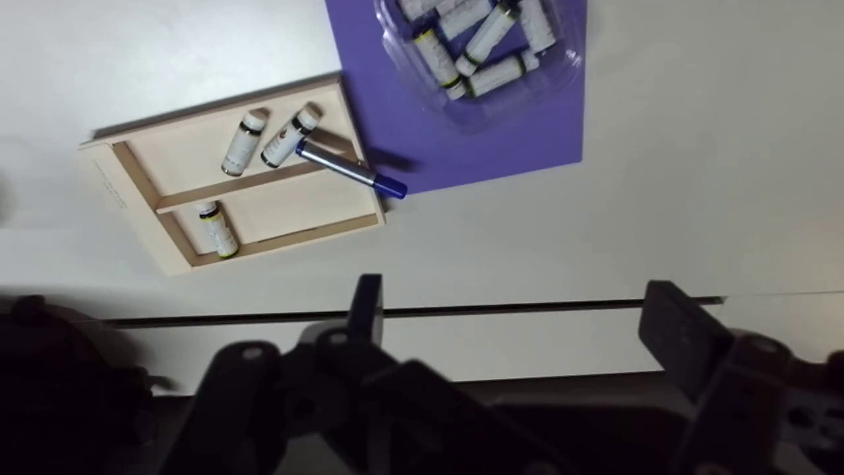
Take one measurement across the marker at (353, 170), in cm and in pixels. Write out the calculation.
Actual size ≈ 12.9 cm
Edge pixels: (297, 145), (405, 194)
Apparent size = √((405 - 297)² + (194 - 145)²) = 119 px
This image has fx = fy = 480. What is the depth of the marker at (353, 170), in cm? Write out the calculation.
Depth = focal length × actual size / apparent size = 480 × 12.9 / 119 = 52.0 cm
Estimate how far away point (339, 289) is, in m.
0.681
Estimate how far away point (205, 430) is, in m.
0.085
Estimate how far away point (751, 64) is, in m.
0.552
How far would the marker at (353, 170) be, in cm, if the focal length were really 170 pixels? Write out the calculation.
Depth = focal length × actual size / apparent size = 170 × 12.9 / 119 = 18.4 cm
